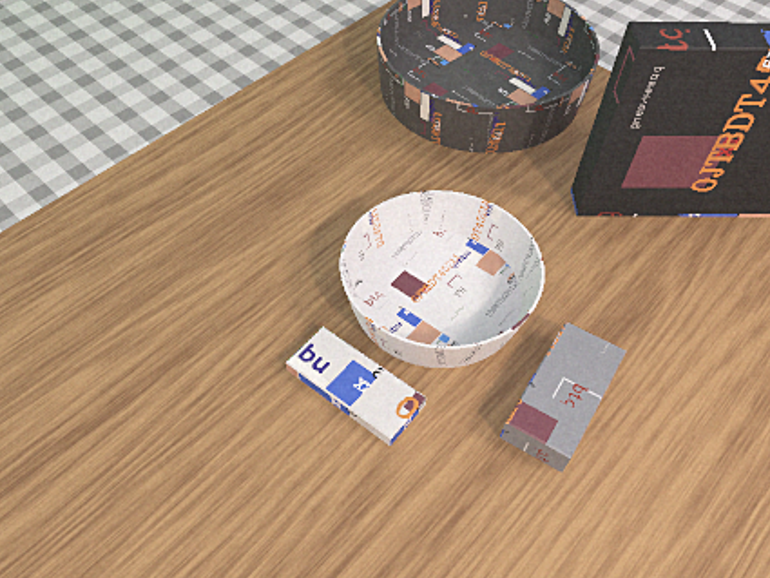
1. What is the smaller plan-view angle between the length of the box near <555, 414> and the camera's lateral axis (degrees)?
57
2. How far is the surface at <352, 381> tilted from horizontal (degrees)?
0
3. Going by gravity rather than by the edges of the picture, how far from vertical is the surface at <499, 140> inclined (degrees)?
6
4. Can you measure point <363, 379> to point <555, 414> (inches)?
3
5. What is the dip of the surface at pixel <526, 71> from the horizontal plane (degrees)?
0
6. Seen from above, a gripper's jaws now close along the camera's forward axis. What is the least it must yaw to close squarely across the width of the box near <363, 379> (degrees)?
38
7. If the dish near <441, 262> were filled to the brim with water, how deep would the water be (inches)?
1
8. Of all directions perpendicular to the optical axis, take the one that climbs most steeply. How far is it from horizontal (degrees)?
38
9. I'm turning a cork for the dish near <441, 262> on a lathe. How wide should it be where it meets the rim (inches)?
4
